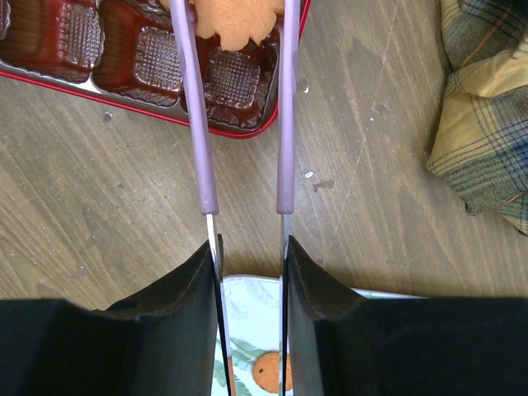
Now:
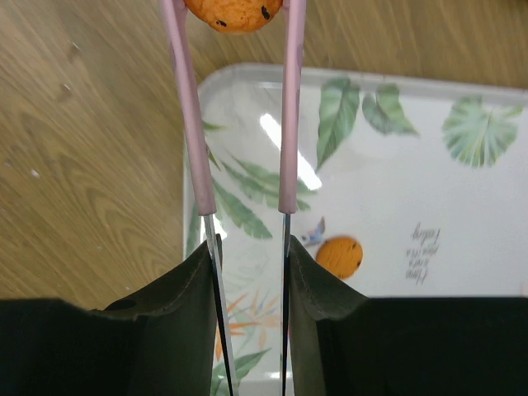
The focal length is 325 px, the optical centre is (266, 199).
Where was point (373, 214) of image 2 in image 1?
hidden
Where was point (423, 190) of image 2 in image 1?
hidden
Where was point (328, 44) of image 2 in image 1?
[323, 251]
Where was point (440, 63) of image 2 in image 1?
[427, 270]
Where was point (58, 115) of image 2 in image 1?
[67, 288]
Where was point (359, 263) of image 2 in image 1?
out of view
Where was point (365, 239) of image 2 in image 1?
out of view
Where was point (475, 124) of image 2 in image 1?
hidden
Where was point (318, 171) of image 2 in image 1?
hidden
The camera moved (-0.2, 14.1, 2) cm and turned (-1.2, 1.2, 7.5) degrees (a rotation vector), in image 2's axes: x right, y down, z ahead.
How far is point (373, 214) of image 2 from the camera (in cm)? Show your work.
Match in image 1: hidden, so can't triangulate
Depth by eye ~ 27.7 cm
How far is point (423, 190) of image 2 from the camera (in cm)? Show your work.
Match in image 1: hidden, so can't triangulate
Depth by eye ~ 27.7 cm
